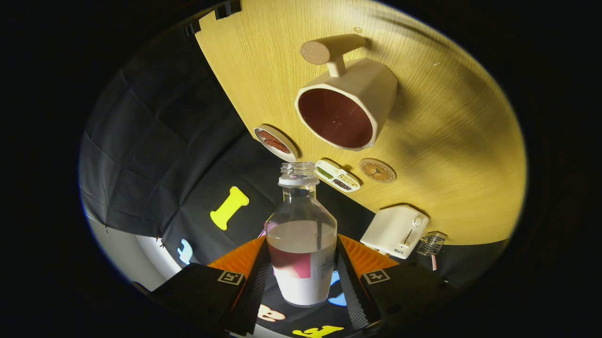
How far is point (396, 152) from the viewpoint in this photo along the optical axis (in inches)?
9.37

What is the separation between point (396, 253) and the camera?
0.297 meters

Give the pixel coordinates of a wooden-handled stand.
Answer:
(331,49)

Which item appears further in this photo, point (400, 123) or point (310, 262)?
point (400, 123)

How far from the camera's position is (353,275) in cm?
7.1

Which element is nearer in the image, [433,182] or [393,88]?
[393,88]

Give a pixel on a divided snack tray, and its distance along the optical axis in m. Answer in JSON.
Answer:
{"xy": [336, 176], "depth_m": 0.479}

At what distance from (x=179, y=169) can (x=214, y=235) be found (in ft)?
1.804

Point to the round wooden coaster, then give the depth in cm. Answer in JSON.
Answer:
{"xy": [377, 171], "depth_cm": 32.3}

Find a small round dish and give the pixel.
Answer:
(275, 142)

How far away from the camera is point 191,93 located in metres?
0.568

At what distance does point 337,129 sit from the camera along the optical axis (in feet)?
0.532

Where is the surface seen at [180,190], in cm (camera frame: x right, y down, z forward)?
(-91.5, 13.3, 85.2)

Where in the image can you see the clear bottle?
(301, 244)

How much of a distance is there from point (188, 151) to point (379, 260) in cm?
109.1

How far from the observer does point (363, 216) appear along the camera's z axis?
658 millimetres

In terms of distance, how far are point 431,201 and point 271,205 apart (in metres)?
0.696

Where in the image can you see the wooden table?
(451, 155)

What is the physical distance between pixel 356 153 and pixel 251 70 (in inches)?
12.72

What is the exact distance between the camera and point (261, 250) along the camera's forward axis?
0.354 feet

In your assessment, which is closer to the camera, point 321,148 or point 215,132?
point 321,148

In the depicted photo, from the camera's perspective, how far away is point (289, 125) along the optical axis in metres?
0.408

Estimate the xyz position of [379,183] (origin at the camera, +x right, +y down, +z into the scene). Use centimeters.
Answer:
(19.5, 2.6, 37.2)
